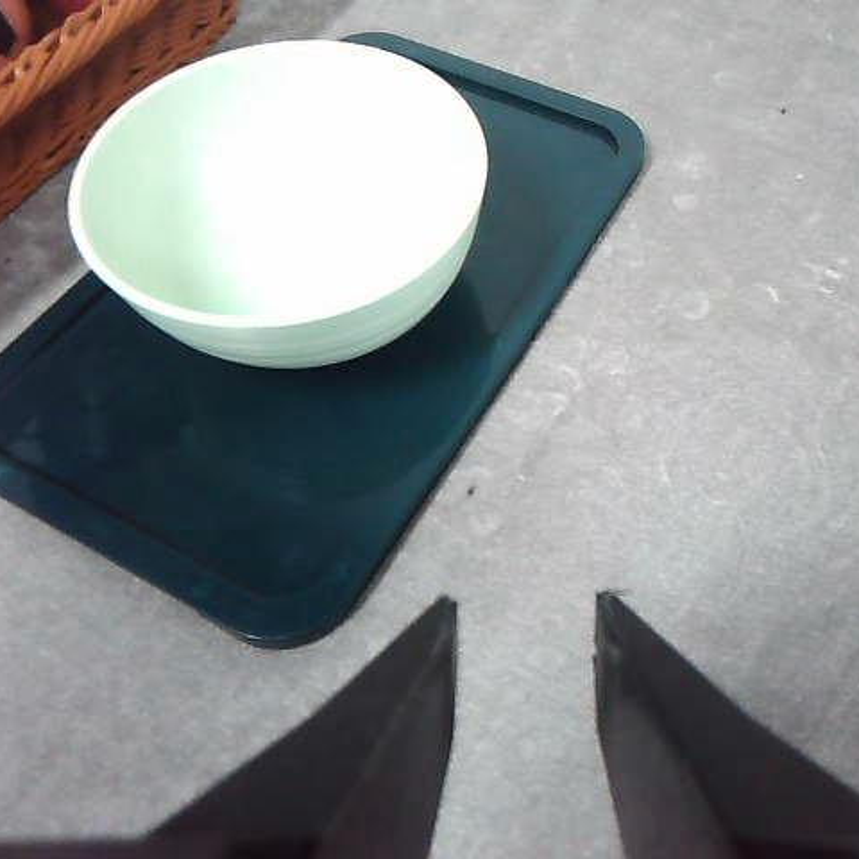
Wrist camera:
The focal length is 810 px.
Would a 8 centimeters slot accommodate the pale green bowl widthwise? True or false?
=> False
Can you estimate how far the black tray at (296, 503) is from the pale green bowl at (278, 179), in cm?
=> 13.1
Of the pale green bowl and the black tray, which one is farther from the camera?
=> pale green bowl
